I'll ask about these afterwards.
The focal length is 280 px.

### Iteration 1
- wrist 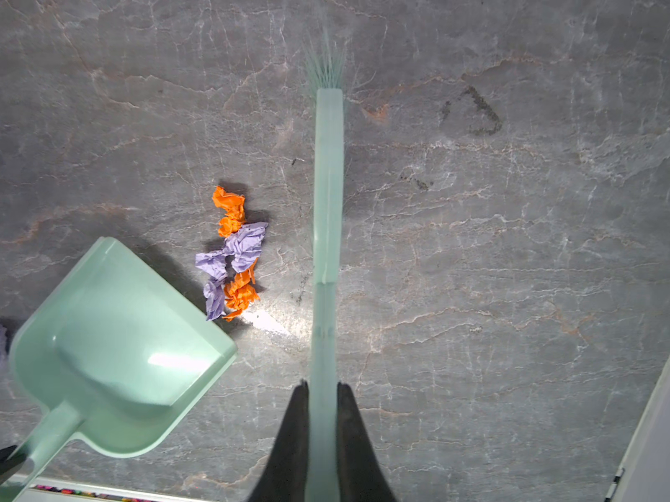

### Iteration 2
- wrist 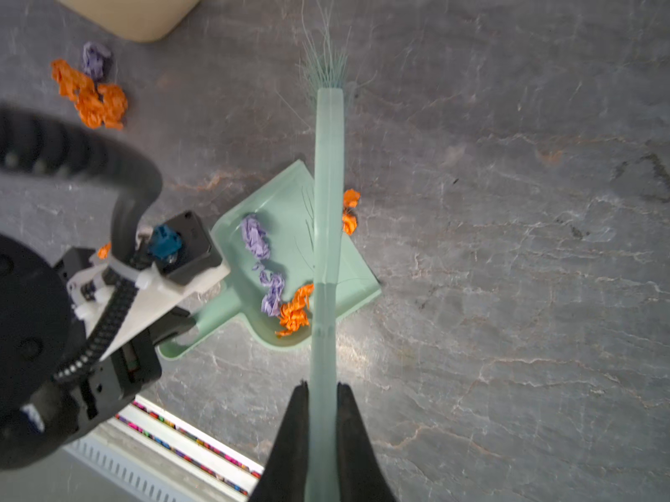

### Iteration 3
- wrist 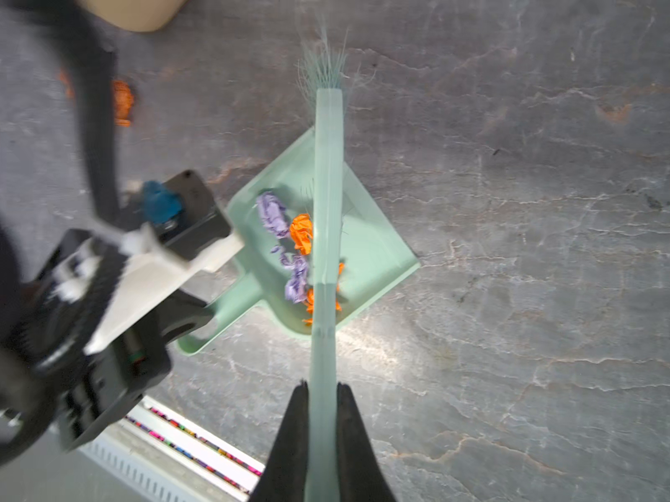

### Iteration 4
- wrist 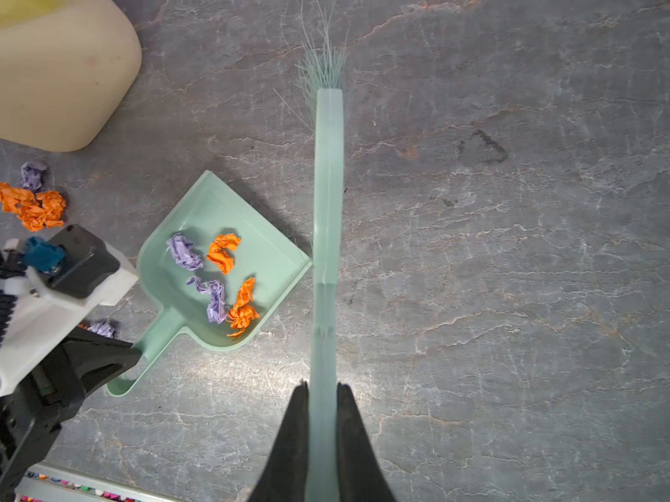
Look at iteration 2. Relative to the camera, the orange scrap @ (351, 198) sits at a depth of 28 cm.
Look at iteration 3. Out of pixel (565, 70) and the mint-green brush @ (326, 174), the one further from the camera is pixel (565, 70).
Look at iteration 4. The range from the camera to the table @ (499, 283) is 30 cm.
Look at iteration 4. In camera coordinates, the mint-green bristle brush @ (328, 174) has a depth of 10 cm.
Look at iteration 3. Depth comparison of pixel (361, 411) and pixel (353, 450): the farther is pixel (361, 411).
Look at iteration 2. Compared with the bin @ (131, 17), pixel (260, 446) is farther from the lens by 9 cm.
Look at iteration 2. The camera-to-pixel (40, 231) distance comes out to 34 cm.
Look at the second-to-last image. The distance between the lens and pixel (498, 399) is 25 cm.
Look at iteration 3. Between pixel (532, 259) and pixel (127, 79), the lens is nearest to pixel (532, 259).
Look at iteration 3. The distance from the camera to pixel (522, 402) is 25 cm.
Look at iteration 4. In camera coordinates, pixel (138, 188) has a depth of 33 cm.
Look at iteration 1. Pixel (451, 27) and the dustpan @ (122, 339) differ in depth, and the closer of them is pixel (451, 27).
